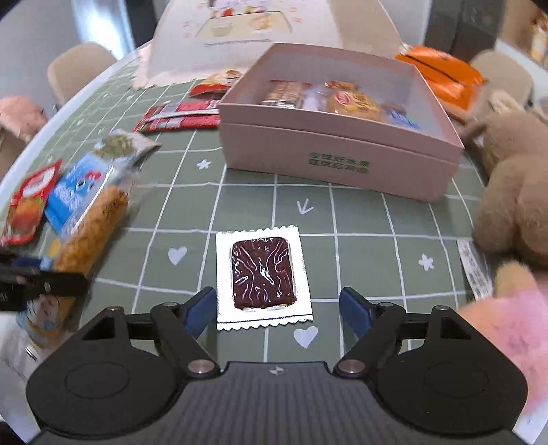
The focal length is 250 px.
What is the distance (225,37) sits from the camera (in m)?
0.340

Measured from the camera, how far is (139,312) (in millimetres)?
156

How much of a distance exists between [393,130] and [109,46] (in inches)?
126.40

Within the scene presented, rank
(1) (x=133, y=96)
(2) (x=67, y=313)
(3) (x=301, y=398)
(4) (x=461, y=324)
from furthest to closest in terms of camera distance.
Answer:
(1) (x=133, y=96), (2) (x=67, y=313), (4) (x=461, y=324), (3) (x=301, y=398)

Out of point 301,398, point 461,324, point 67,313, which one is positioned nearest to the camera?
point 301,398

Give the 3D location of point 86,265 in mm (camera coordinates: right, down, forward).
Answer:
(-150, 28, 159)

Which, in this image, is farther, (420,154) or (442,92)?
(442,92)

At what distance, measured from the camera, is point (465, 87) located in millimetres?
251

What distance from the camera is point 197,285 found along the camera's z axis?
169 millimetres

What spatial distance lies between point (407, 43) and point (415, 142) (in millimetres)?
2093

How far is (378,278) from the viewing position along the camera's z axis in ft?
0.556

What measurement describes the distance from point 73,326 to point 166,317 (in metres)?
0.149

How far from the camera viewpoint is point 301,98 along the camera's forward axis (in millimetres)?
286

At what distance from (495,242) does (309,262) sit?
16.3 cm

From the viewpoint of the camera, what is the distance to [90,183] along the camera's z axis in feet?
0.694

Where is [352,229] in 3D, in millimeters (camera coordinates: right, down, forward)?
(58, -1, 191)

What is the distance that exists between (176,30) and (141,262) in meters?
0.432

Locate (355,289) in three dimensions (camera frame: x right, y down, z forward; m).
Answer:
(0.054, 0.040, 0.166)

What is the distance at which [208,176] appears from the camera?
0.742 feet

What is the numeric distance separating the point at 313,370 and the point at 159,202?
0.202 metres

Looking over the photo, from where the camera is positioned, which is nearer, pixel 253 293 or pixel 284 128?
pixel 253 293

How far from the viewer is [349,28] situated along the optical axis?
0.414 m

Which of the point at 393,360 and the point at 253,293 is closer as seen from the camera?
the point at 393,360
